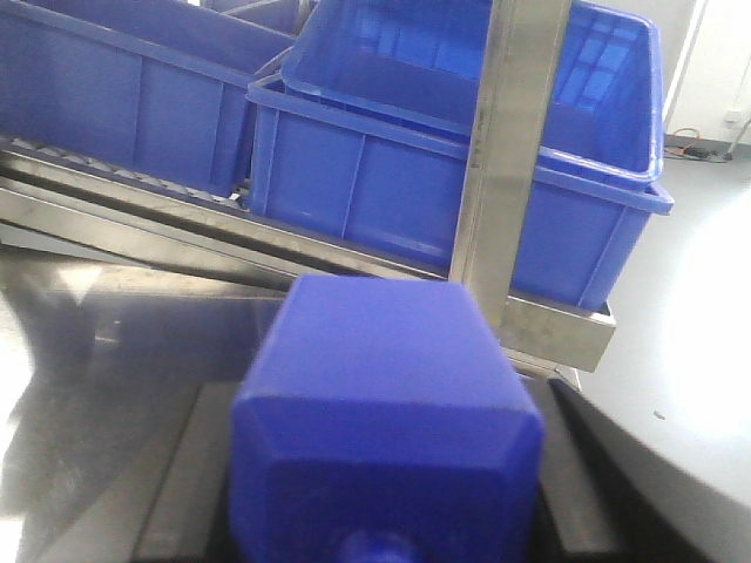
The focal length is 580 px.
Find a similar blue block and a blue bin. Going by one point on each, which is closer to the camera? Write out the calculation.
Similar blue block: pixel (387, 422), depth ≈ 7.4 cm
Blue bin: pixel (132, 85), depth ≈ 70.5 cm
Comparison: 7.4 < 70.5
Answer: similar blue block
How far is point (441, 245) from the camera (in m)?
0.68
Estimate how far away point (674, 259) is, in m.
2.70
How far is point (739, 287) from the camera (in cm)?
247.6
